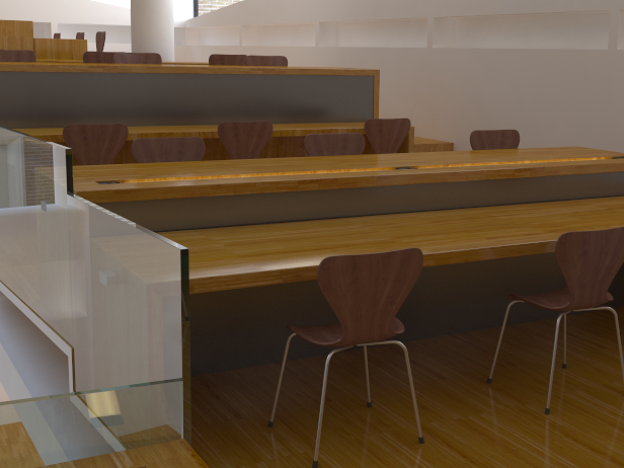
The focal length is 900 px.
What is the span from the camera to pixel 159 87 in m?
6.38

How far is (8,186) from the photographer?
420 centimetres

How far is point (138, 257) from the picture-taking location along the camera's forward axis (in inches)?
110

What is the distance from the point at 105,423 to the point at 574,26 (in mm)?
5087

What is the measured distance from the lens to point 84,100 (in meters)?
6.17

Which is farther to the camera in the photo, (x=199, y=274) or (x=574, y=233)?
(x=574, y=233)

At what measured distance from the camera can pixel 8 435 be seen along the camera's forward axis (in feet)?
7.91

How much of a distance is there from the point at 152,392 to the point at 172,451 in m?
0.17

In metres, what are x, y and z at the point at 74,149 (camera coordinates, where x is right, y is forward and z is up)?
(-1.43, 5.51, 0.51)

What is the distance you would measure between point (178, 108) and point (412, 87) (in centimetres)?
249

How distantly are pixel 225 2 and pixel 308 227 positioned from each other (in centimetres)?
924

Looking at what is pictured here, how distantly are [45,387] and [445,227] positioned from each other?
6.30 ft

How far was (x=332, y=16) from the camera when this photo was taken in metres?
9.34

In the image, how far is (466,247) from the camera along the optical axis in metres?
3.36

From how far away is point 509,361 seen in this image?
12.8 feet

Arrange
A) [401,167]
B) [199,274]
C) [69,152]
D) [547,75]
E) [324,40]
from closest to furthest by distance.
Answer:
1. [199,274]
2. [69,152]
3. [401,167]
4. [547,75]
5. [324,40]

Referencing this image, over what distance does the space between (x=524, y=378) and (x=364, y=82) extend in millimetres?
3860

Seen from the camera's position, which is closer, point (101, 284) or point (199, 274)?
point (199, 274)

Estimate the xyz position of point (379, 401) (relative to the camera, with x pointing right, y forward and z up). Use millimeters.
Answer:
(260, 3452, -644)

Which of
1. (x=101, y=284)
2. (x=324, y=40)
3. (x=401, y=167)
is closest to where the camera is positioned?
(x=101, y=284)

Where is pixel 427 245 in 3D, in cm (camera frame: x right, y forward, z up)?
(44, 339, -4)

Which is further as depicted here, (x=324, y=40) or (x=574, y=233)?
(x=324, y=40)

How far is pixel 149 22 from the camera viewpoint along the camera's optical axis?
9064 mm
